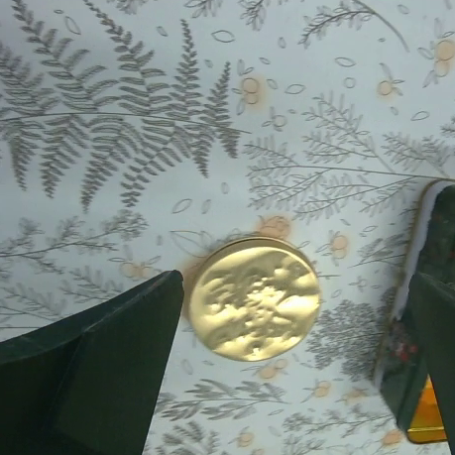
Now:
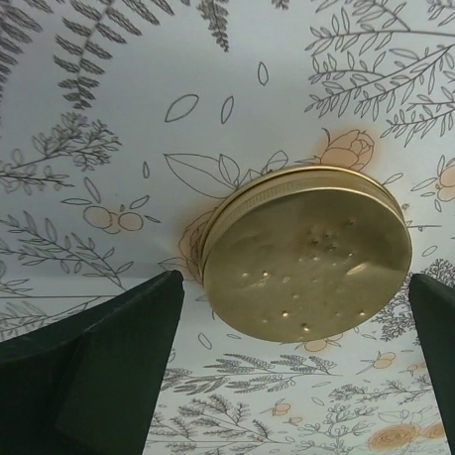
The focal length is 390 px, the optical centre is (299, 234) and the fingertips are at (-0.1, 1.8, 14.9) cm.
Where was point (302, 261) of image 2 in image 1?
[250, 296]
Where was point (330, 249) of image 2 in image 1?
[268, 288]
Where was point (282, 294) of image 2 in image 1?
[239, 321]
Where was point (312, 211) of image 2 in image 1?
[254, 262]
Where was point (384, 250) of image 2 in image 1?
[301, 288]
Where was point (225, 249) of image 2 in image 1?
[203, 288]
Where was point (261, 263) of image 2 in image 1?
[225, 297]
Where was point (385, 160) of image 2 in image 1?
[297, 233]
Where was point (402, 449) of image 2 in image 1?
out of view
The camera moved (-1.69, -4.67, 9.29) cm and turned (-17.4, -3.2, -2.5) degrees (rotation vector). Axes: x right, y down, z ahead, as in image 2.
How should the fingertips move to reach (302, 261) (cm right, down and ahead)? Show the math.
Match in image 1: (250, 296)
Lens distortion: small
Corrected for the turn = (250, 296) rotated by (17.4, 3.2, 2.5) degrees = (272, 175)
Disparity in y = 175 - 261 = -86 px
Pixels from centre = 175 - 234 = -59 px
Depth = (focal length * move down - pixels from centre * move ahead) / disparity = (390 * (-4.67) - (-59) * 9.29) / (-86) = (-1821.3 - (-548.11)) / (-86) = -1273.19 / (-86) = 14.8 cm
Right of the camera = (x - centre x) * depth / focal length = (302 - 299) * 14.8 / 390 = 0.1 cm
Down from the camera = (y - centre y) * depth / focal length = (261 - 234) * 14.8 / 390 = 1.0 cm
From the fingertips = (right, down, depth) - fingertips = (0.1, 1.0, 14.8) - (-0.1, 1.8, 14.9) = (0.2, -0.8, -0.1) cm
Would the fingertips close on that exact spot? maybe
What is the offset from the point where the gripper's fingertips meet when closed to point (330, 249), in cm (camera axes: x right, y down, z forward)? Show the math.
Match in image 1: (268, 288)
Lens distortion: small
Corrected for the turn = (268, 288) rotated by (17.4, 3.2, 2.5) degrees = (290, 168)
Disparity in y = 168 - 249 = -81 px
Pixels from centre = 168 - 234 = -66 px
Depth = (focal length * move down - pixels from centre * move ahead) / disparity = (390 * (-4.67) - (-66) * 9.29) / (-81) = (-1821.3 - (-613.14)) / (-81) = -1208.16 / (-81) = 14.9 cm
Right of the camera = (x - centre x) * depth / focal length = (330 - 299) * 14.9 / 390 = 1.2 cm
Down from the camera = (y - centre y) * depth / focal length = (249 - 234) * 14.9 / 390 = 0.6 cm
From the fingertips = (right, down, depth) - fingertips = (1.2, 0.6, 14.9) - (-0.1, 1.8, 14.9) = (1.3, -1.2, 0.0) cm
Would the fingertips close on that exact spot? maybe
